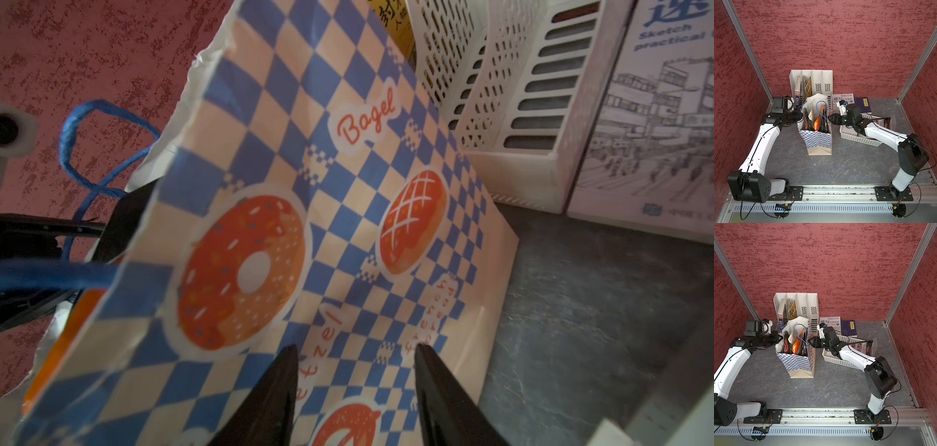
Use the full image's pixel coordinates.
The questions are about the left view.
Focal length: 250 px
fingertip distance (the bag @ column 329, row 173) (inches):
2.6
